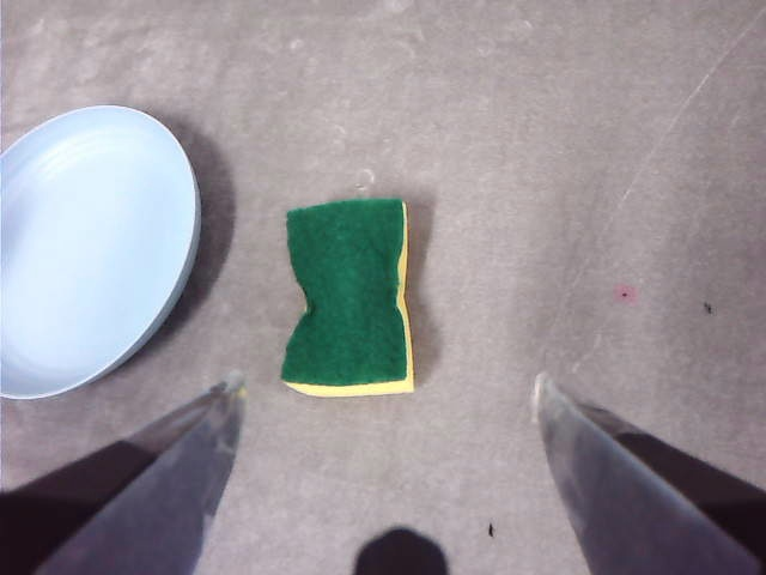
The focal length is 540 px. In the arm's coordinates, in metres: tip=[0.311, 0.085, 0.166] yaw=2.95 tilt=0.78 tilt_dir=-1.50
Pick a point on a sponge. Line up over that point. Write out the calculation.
Sponge: pixel (350, 347)
Spot straight below the gripper: (463, 445)
Offset right in the picture ~ -0.049 m
Offset up in the picture ~ 0.042 m
Picture right, in the arm's axes = (cos(yaw), sin(yaw)) = (cos(2.95), sin(2.95)) = (-0.982, 0.190)
Picture up, in the arm's axes = (-sin(yaw), cos(yaw)) = (-0.190, -0.982)
Move = offset right * picture right + offset up * picture up = -0.049 * (-0.982, 0.190) + 0.042 * (-0.190, -0.982) = (0.040, -0.051) m
Target = tip + move = (0.311, 0.085) + (0.040, -0.051) = (0.351, 0.034) m
Length of the move = sqrt(0.040**2 + (-0.051)**2) = 0.065 m
Lined up already (within 0.02 m)? 0.065 >= 0.02, so no
